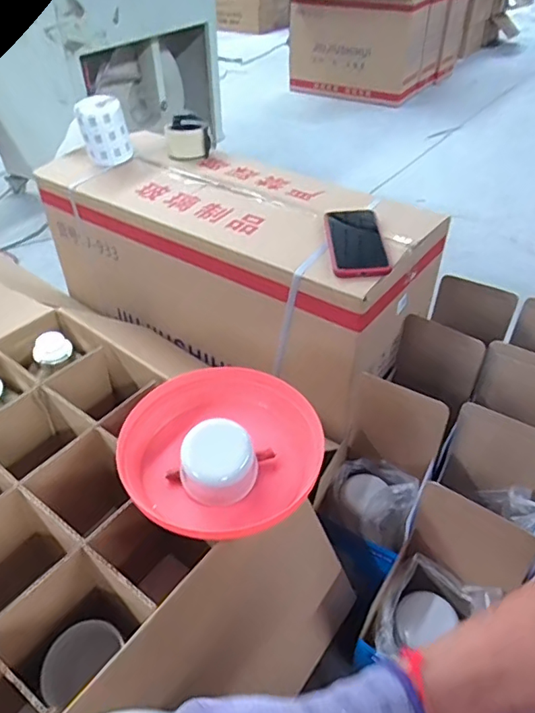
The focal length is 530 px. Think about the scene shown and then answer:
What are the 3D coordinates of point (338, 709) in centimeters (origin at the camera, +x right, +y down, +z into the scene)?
(3.7, 18.2, 27.4)

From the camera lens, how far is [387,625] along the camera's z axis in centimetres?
64.8

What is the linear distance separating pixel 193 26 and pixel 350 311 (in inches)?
75.64

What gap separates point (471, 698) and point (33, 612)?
16.83 inches

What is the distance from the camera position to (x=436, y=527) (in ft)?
2.151

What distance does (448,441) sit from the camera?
0.760 m

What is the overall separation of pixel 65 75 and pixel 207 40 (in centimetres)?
71.6

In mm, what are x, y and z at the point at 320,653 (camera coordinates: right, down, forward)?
(65, 365, 654)

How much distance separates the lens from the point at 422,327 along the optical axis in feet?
2.820

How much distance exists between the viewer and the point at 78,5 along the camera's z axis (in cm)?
166.3

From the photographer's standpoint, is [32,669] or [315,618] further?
[315,618]

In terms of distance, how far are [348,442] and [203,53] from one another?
2003mm

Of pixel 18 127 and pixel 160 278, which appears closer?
pixel 160 278

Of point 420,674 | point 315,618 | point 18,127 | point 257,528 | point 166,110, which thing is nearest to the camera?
point 420,674

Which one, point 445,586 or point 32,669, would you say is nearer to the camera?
point 32,669

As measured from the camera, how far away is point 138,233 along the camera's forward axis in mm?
924

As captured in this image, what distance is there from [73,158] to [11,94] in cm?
114.2

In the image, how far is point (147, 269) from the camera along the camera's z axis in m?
0.959

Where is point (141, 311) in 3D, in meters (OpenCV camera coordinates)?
(-0.250, -0.090, 1.054)

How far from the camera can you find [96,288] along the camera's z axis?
3.638 feet

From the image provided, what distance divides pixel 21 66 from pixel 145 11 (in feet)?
1.549

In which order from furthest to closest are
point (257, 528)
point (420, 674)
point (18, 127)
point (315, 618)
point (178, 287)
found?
point (18, 127) → point (178, 287) → point (315, 618) → point (257, 528) → point (420, 674)

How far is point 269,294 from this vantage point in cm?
80.0
